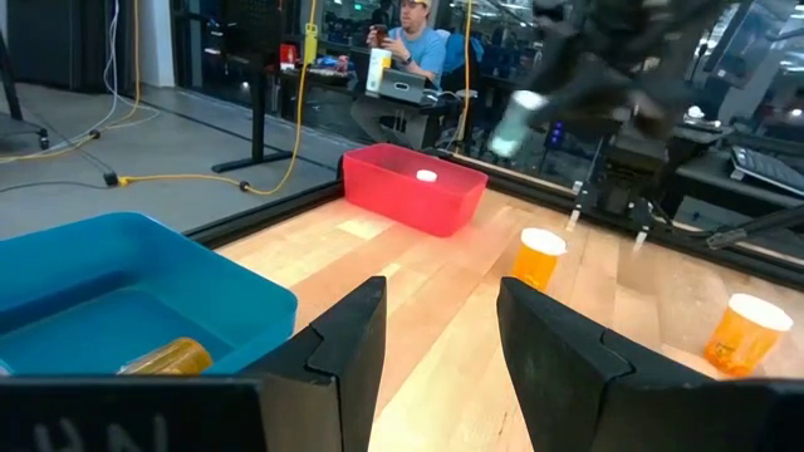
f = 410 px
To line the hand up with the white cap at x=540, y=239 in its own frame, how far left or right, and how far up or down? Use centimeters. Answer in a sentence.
To center the white cap at x=540, y=239 on the tool axis, the gripper moves 13.1 cm to the right and 9.9 cm down.
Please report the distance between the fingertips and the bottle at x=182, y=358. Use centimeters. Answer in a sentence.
The Euclidean distance from the gripper fingertips to the bottle at x=182, y=358 is 18.9 cm.
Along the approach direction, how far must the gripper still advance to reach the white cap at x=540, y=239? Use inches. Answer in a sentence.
The approach-axis offset between the TCP and the white cap at x=540, y=239 is 11.9 in.
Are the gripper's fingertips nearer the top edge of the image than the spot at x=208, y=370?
Yes.
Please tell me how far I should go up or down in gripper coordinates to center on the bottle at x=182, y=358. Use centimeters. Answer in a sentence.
In the gripper frame, the vertical correction needed to align with the bottle at x=182, y=358 is 9.1 cm down.
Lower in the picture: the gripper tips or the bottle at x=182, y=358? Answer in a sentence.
The bottle at x=182, y=358 is lower in the picture.
